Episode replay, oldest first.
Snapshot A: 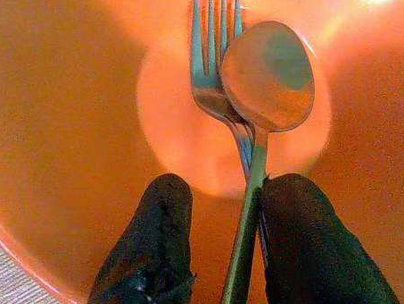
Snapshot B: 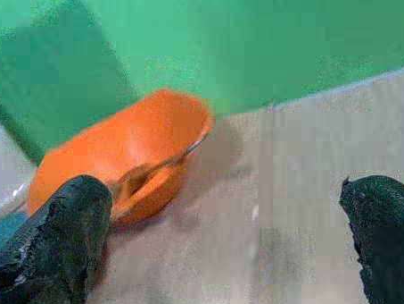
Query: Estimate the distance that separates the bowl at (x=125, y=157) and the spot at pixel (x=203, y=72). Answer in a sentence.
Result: Measured point to point, the bowl at (x=125, y=157) and the spot at pixel (x=203, y=72) are 120 mm apart.
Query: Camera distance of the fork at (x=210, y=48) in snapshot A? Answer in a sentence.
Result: The range from the camera to the fork at (x=210, y=48) in snapshot A is 142 mm.
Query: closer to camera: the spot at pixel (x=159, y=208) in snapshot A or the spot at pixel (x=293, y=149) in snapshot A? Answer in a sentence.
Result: Between the spot at pixel (x=159, y=208) in snapshot A and the spot at pixel (x=293, y=149) in snapshot A, the one closer to the camera is the spot at pixel (x=159, y=208) in snapshot A.
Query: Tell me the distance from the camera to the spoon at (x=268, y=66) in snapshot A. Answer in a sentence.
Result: By my estimate, the spoon at (x=268, y=66) in snapshot A is 142 mm from the camera.
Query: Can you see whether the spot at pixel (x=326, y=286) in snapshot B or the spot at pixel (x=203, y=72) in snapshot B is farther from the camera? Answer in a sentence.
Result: Between the spot at pixel (x=326, y=286) in snapshot B and the spot at pixel (x=203, y=72) in snapshot B, the one lying at greater depth is the spot at pixel (x=203, y=72) in snapshot B.
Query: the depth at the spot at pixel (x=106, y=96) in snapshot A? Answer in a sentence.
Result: The spot at pixel (x=106, y=96) in snapshot A is at a depth of 135 mm.
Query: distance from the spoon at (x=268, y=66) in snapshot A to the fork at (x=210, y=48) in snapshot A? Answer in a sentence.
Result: In the real scene, the spoon at (x=268, y=66) in snapshot A and the fork at (x=210, y=48) in snapshot A are separated by 24 mm, point to point.
